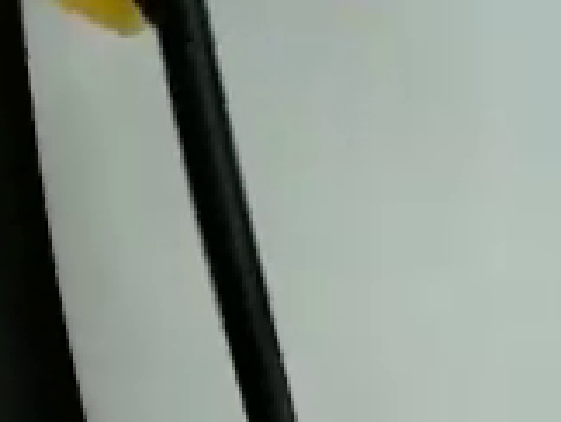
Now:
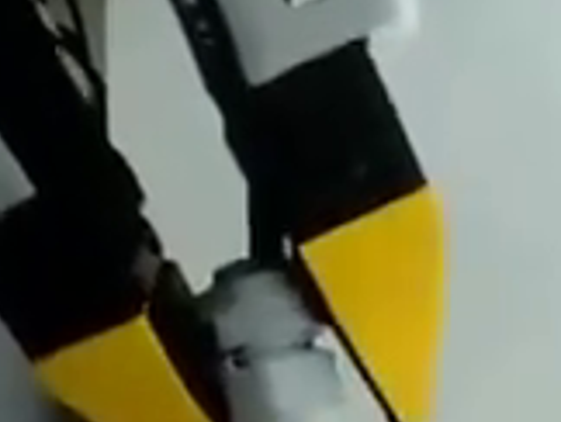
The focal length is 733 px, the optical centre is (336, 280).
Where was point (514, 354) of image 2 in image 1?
[479, 16]
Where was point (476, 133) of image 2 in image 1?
out of view
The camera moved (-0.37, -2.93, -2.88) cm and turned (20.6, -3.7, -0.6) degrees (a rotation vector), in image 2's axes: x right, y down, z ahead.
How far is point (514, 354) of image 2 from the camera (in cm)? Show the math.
Same point in image 1: (479, 16)
Lens distortion: too large to triangulate
Estimated depth ≈ 26.7 cm
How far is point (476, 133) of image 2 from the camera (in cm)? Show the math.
Same point in image 1: out of view, so can't triangulate
Estimated depth ≈ 33.8 cm
